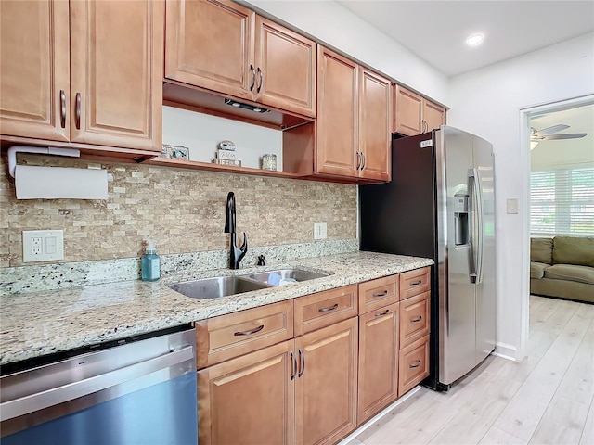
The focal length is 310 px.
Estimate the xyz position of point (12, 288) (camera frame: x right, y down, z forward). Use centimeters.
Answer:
(-108, 25, 119)

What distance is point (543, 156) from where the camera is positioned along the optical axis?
5219 millimetres

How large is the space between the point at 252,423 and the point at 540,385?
2.18m

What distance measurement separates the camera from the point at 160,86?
1275 mm

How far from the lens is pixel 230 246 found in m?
1.79

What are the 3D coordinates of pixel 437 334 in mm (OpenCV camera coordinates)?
(957, 761, 2135)

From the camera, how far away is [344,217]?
2520 mm

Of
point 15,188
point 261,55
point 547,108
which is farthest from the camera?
point 547,108

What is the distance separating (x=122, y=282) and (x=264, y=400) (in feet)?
2.64

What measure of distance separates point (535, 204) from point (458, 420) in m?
4.93

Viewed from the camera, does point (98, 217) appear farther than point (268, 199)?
No

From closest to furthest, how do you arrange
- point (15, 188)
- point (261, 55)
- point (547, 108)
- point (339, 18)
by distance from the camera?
point (15, 188) < point (261, 55) < point (339, 18) < point (547, 108)

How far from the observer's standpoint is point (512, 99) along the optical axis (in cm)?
263

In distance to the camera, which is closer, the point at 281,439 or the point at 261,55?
the point at 281,439

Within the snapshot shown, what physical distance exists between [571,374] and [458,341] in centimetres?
99

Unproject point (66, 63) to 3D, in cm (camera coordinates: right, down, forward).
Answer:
(-79, -54, 107)

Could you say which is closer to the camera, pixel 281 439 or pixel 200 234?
pixel 281 439

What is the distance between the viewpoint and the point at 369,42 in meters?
2.18

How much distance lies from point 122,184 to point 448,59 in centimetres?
271

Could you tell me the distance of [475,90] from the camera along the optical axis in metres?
2.85

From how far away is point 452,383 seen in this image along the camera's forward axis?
221cm

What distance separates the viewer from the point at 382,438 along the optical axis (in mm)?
1681

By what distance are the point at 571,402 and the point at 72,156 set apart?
10.1 feet
